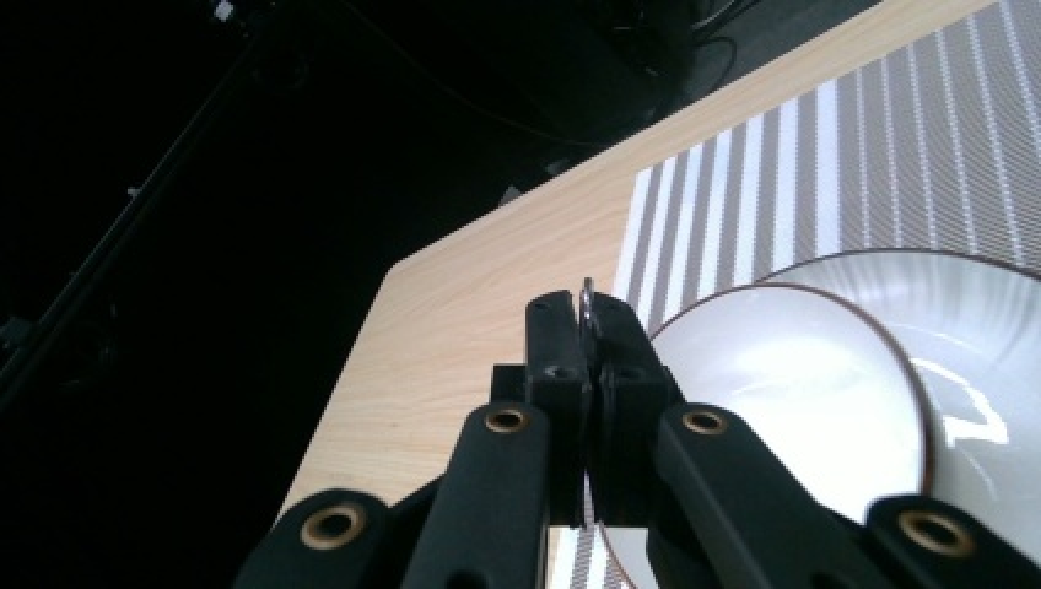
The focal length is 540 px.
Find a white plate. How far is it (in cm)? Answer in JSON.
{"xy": [774, 352], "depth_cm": 19.7}
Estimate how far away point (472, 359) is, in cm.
48.3
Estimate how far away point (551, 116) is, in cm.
162.9
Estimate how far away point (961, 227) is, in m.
0.223
